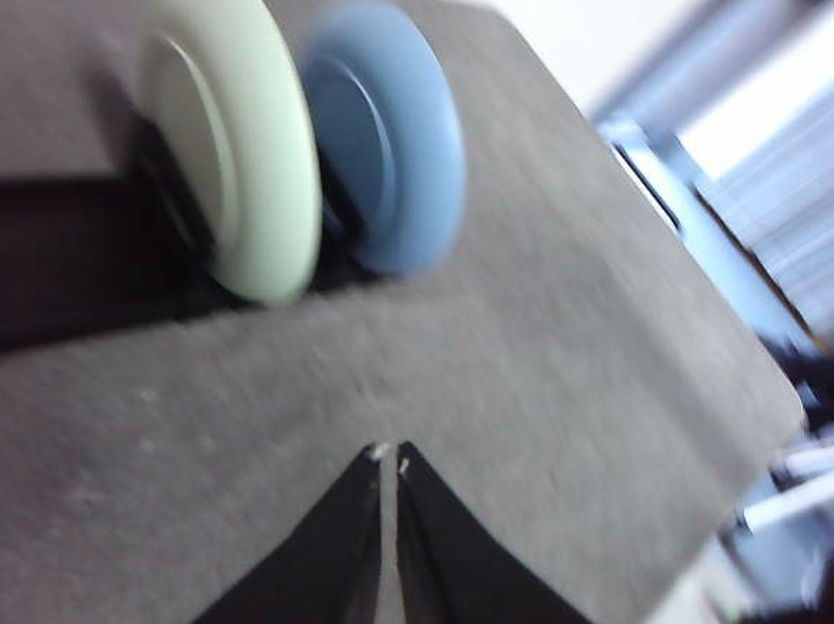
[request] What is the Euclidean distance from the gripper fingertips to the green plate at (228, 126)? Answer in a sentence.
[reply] The fingertips are 9.0 inches from the green plate at (228, 126).
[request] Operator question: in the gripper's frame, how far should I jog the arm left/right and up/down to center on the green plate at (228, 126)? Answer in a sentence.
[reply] The alignment correction needed for the green plate at (228, 126) in the tool frame is 3.0 inches left and 1.8 inches up.
